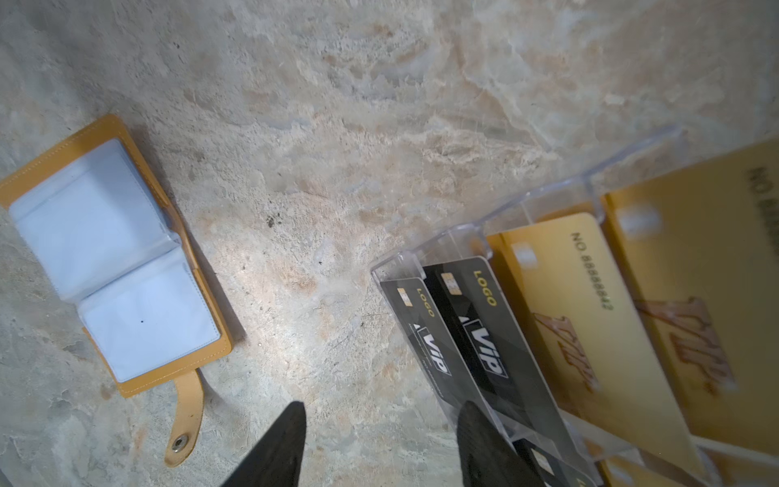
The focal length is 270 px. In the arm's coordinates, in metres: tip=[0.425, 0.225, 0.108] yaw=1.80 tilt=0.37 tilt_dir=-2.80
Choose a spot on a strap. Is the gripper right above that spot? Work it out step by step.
Strap: pixel (185, 430)
Going straight down, the gripper lands at: (385, 321)
Error right in the picture ≈ -0.144 m
Error up in the picture ≈ -0.077 m
Picture right, in the arm's axes = (cos(yaw), sin(yaw)) = (cos(1.80), sin(1.80)) = (-0.227, 0.974)
Picture up, in the arm's axes = (-sin(yaw), cos(yaw)) = (-0.974, -0.227)
Move = error right * picture right + error up * picture up = -0.144 * (-0.227, 0.974) + (-0.077) * (-0.974, -0.227) = (0.108, -0.123) m
New position = tip + move = (0.425, 0.225) + (0.108, -0.123) = (0.533, 0.102) m
Length of the move = sqrt(0.108^2 + (-0.123)^2) = 0.164 m
Lined up (within 0.02 m)? 0.164 >= 0.02, so no
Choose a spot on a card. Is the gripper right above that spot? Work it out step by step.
Card: pixel (691, 224)
Going straight down, the gripper lands at: (385, 321)
Error right in the picture ≈ 0.079 m
Error up in the picture ≈ 0.062 m
Picture right, in the arm's axes = (cos(yaw), sin(yaw)) = (cos(1.80), sin(1.80)) = (-0.227, 0.974)
Picture up, in the arm's axes = (-sin(yaw), cos(yaw)) = (-0.974, -0.227)
Move = error right * picture right + error up * picture up = 0.079 * (-0.227, 0.974) + 0.062 * (-0.974, -0.227) = (-0.078, 0.063) m
New position = tip + move = (0.425, 0.225) + (-0.078, 0.063) = (0.347, 0.288) m
Length of the move = sqrt((-0.078)^2 + 0.063^2) = 0.100 m
Lined up (within 0.02 m)? 0.100 >= 0.02, so no
